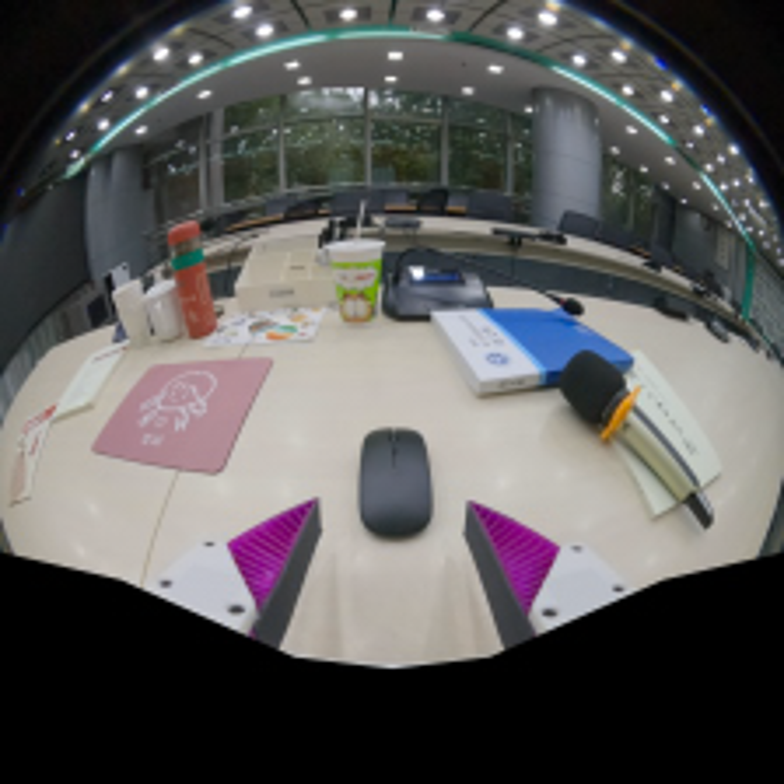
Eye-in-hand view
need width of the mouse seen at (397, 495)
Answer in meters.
0.05 m
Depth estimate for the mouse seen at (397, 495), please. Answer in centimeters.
22 cm
